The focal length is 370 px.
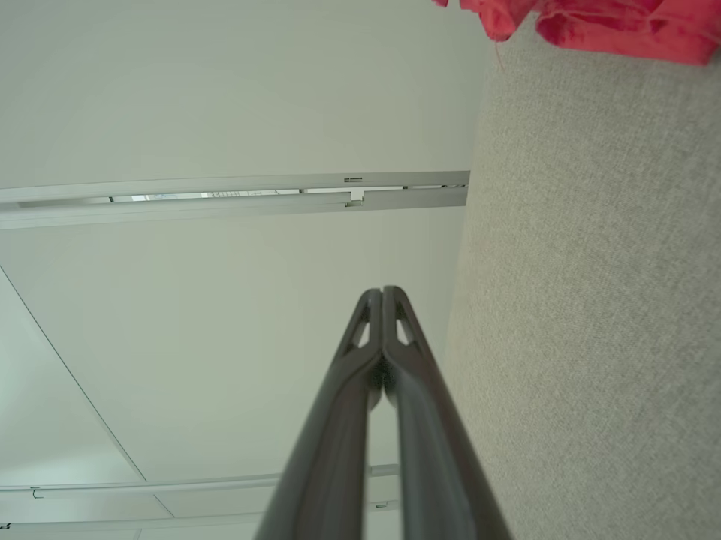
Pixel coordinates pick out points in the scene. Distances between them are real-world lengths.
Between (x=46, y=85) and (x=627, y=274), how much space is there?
0.82 m

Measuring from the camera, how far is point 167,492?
1145 millimetres

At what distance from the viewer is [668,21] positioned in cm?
11.8

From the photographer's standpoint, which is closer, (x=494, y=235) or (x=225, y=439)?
(x=494, y=235)

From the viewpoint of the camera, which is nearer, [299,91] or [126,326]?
[299,91]

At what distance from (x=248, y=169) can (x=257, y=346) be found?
0.42 m

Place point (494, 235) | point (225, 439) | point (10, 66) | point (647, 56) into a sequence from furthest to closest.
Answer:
point (225, 439) → point (10, 66) → point (494, 235) → point (647, 56)

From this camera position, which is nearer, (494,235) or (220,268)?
(494,235)

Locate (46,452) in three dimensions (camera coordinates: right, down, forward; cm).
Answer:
(-86.2, 50.2, 100.9)

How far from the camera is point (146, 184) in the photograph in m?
0.68

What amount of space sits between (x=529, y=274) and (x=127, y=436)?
115.1cm

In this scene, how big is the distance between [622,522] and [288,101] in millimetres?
665

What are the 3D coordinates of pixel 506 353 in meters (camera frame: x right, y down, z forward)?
(0.115, 0.066, 0.288)

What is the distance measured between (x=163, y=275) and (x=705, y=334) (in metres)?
0.83

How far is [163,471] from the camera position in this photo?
1.10 m

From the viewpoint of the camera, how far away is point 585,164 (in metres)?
0.18

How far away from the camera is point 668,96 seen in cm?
13.4

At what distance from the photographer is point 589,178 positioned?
181mm

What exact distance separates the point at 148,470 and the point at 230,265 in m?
0.77

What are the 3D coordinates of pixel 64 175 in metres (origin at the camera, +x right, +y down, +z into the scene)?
(-0.535, -0.172, 0.671)

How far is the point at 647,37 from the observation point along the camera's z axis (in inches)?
5.11

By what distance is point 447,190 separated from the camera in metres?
0.73

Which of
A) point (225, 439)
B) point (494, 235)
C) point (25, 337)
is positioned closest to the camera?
point (494, 235)
